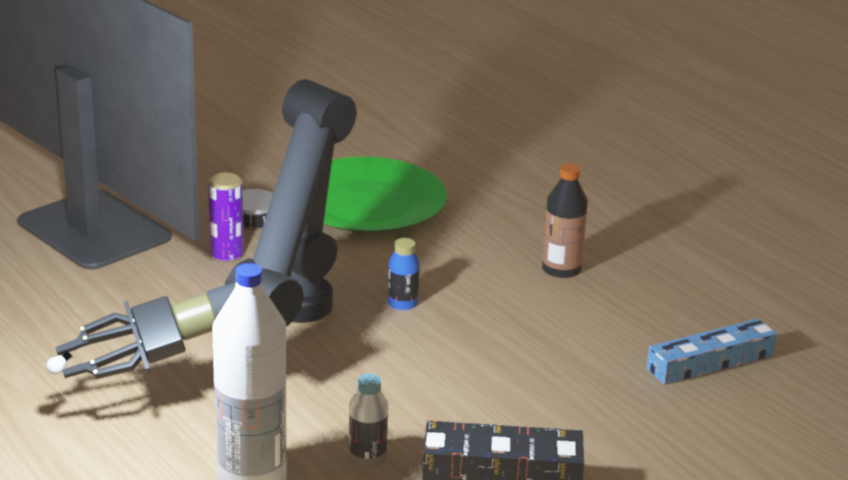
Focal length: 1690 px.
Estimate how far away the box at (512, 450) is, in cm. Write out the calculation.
Real span ≈ 20.1 cm
Edge pixels: (424, 450), (583, 450)
Apparent span = 583 − 424 = 159 px
Distance from the camera = focal length × real span ÷ apparent span = 1690 × 20.1 ÷ 159 = 213.6 cm
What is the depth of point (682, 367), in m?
2.39
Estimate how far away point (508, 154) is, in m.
3.02
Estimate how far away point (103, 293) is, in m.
2.55
